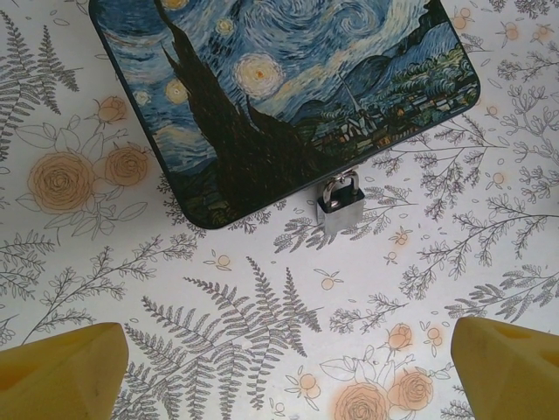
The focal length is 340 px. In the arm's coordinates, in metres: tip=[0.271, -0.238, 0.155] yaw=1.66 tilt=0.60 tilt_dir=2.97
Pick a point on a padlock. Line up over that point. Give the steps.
Padlock: pixel (341, 205)
Spot straight below the gripper: (253, 288)
Offset right in the image ≈ 0.053 m
Offset up in the image ≈ 0.052 m
Image right, in the arm's axes = (cos(yaw), sin(yaw)) = (cos(1.66), sin(1.66)) = (-0.089, 0.996)
Image up, in the arm's axes = (-sin(yaw), cos(yaw)) = (-0.996, -0.089)
Move = offset right · image right + offset up · image up = 0.053 · (-0.089, 0.996) + 0.052 · (-0.996, -0.089) = (-0.057, 0.048) m
Target = tip + move = (0.271, -0.238) + (-0.057, 0.048) = (0.214, -0.190) m
Distance to move = √((-0.057)² + 0.048²) = 0.075 m
Lined up to begin with (within 0.02 m)? 0.075 ≥ 0.02, so no
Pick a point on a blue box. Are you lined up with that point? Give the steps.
Blue box: pixel (287, 88)
Spot straight below the gripper: (253, 288)
Offset right in the image ≈ 0.012 m
Offset up in the image ≈ 0.102 m
Image right, in the arm's axes = (cos(yaw), sin(yaw)) = (cos(1.66), sin(1.66)) = (-0.089, 0.996)
Image up, in the arm's axes = (-sin(yaw), cos(yaw)) = (-0.996, -0.089)
Move = offset right · image right + offset up · image up = 0.012 · (-0.089, 0.996) + 0.102 · (-0.996, -0.089) = (-0.103, 0.003) m
Target = tip + move = (0.271, -0.238) + (-0.103, 0.003) = (0.168, -0.235) m
Distance to move = √((-0.103)² + 0.003²) = 0.103 m
Lined up (within 0.02 m)? 0.103 ≥ 0.02, so no
